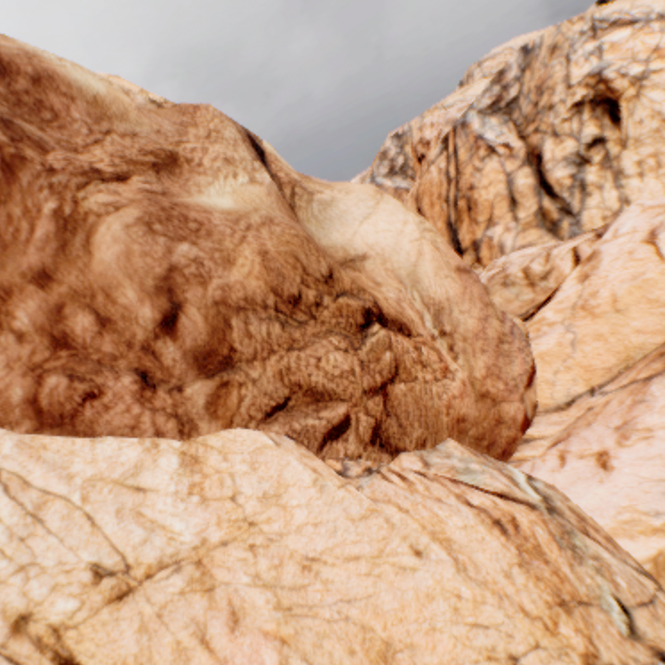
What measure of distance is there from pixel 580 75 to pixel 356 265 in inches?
850

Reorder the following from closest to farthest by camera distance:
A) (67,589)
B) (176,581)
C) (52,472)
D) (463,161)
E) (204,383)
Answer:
(67,589), (176,581), (52,472), (204,383), (463,161)

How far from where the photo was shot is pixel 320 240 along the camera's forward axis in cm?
1261

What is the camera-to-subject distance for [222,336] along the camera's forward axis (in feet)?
28.6

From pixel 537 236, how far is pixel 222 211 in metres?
22.2

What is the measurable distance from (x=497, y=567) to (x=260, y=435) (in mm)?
3742

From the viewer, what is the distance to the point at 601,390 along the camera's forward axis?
14.8 meters

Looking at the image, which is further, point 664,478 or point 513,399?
point 513,399

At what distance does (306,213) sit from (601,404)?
8035mm

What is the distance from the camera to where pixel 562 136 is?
28.3 meters

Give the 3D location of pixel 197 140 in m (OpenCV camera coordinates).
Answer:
(-2.73, -3.81, 11.36)

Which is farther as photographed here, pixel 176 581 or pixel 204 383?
pixel 204 383

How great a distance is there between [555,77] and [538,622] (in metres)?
28.5

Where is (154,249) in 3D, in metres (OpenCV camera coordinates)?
(-2.76, -1.27, 8.63)

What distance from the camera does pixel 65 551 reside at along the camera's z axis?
19.3 feet

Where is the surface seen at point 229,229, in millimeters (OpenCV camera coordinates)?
(-1858, -1807, 10094)

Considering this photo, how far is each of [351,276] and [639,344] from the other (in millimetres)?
7894

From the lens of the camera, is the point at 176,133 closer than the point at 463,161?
Yes

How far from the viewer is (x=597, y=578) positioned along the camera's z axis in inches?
325

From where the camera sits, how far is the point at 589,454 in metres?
12.1

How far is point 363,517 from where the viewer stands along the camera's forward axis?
7487 millimetres

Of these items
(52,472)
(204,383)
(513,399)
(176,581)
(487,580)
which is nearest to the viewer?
(176,581)

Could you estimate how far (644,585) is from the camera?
884 centimetres
